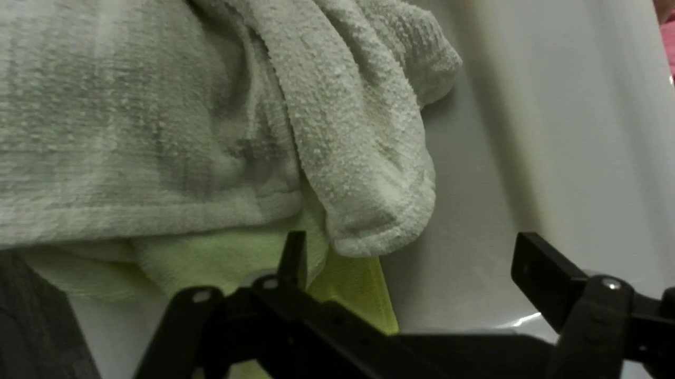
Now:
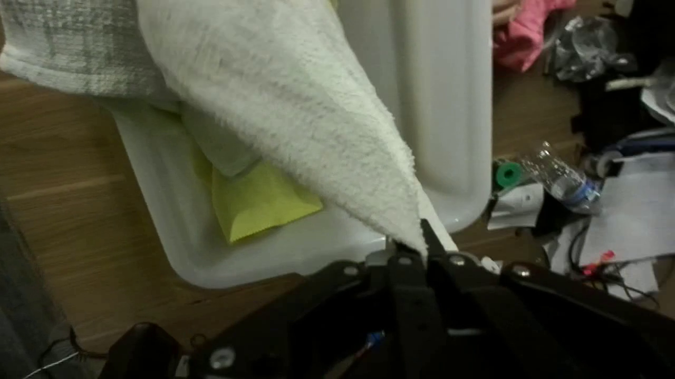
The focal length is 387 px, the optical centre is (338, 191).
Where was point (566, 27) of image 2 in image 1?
out of view
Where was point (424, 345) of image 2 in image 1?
on the gripper
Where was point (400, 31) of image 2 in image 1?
[490, 104]
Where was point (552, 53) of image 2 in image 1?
out of view
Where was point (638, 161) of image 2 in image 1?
out of view
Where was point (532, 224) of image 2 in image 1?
out of view
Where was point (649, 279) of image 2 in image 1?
out of view
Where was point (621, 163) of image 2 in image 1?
out of view
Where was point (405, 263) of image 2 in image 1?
on the gripper
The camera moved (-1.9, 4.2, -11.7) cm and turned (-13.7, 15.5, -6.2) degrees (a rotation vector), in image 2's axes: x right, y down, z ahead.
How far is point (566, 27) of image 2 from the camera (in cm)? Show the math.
Match in image 1: out of view, so can't triangulate
Depth by eye: about 65.2 cm
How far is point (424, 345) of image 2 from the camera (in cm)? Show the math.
Match in image 1: it moves with the camera, so can't triangulate
Depth by eye: about 8.2 cm
